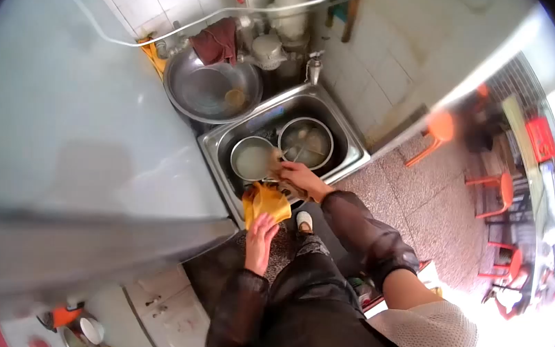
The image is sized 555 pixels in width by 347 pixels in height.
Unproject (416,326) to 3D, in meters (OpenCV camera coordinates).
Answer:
(0.157, 0.166, 0.149)

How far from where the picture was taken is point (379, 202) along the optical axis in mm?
1338

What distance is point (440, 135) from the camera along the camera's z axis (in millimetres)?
994

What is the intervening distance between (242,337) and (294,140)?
26.44 inches

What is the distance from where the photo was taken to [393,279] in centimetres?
28.4

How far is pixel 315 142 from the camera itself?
0.805 metres

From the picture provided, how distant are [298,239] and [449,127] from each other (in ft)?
3.882

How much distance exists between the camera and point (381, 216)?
1.312m

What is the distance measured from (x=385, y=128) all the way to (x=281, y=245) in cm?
100.9

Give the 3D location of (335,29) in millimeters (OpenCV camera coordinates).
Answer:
(171, -419, 495)

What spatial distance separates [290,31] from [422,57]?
373 millimetres

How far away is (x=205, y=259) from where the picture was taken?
1.226 metres

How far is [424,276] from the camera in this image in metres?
0.772

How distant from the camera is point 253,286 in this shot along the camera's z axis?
1.284 feet

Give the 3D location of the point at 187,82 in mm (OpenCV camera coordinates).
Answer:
(-331, -342, 690)

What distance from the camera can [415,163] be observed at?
4.548 feet
